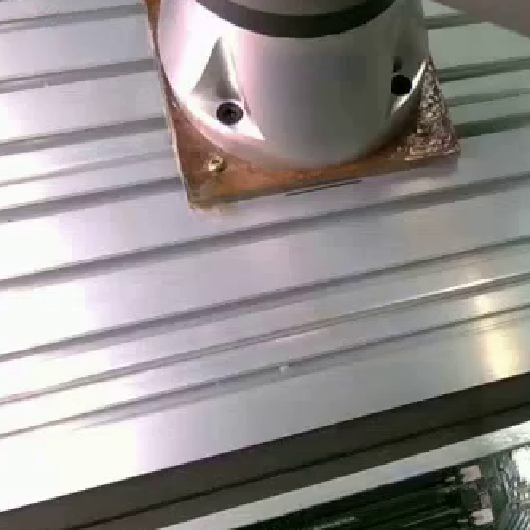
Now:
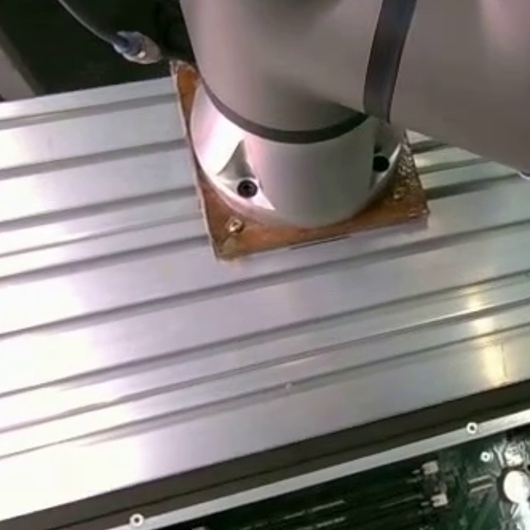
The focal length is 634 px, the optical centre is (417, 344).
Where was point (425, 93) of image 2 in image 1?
out of view
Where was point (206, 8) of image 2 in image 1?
out of view
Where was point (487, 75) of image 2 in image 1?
out of view
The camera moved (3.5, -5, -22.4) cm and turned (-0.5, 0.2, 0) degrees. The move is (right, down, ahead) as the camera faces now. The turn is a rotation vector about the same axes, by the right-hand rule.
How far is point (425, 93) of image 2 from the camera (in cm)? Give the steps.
Match in image 1: out of view, so can't triangulate
Estimated depth ≈ 29.3 cm
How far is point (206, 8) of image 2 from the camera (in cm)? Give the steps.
Match in image 1: out of view, so can't triangulate
Estimated depth ≈ 29.0 cm
